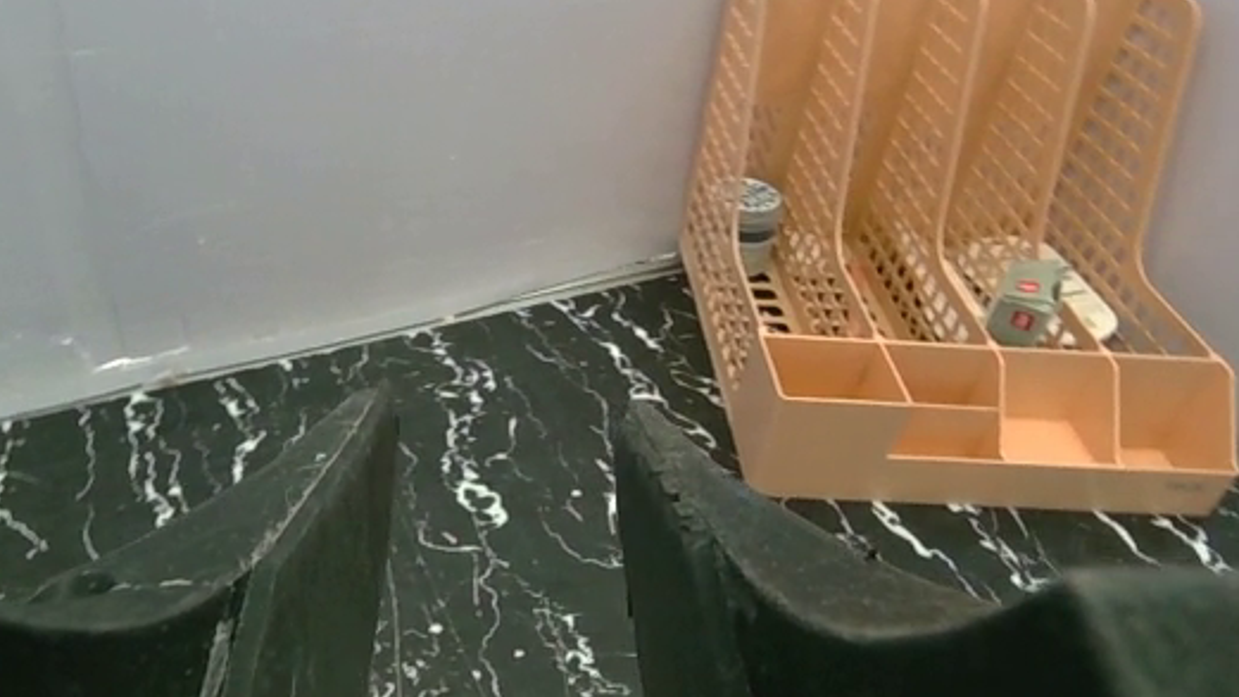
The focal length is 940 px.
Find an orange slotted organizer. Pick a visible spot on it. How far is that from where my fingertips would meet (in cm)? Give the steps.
Where the fingertips would meet: pixel (501, 418), depth ~ 14.9 cm
Orange slotted organizer: pixel (954, 115), depth ~ 70.3 cm
Forward = object depth - fingertip depth = 70.3 - 14.9 = 55.4 cm
Right of the fingertips ~ 33.7 cm
Down from the fingertips ~ -15.8 cm
Total distance = sqrt(forward**2 + right**2 + down**2) = sqrt(55.4**2 + 33.7**2 + (-15.8)**2) = 66.7 cm
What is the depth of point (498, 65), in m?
0.68
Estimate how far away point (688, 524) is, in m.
0.09
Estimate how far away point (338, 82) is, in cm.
63.6
